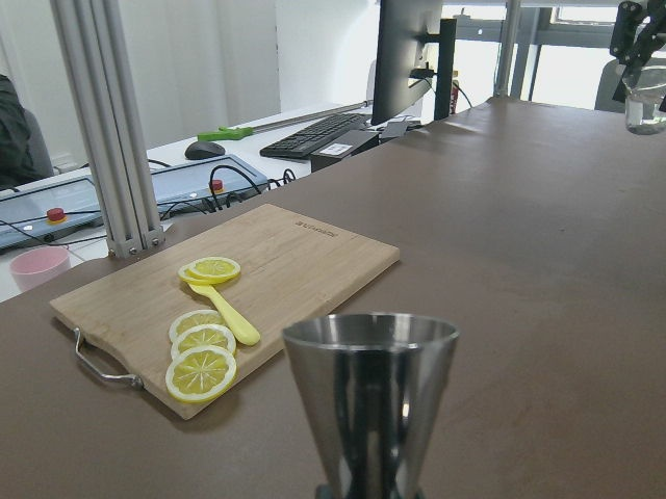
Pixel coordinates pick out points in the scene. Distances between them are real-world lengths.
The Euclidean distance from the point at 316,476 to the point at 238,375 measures 11.8 cm.
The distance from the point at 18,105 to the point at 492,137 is 124.8 cm.
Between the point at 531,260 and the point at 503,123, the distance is 69.3 cm.
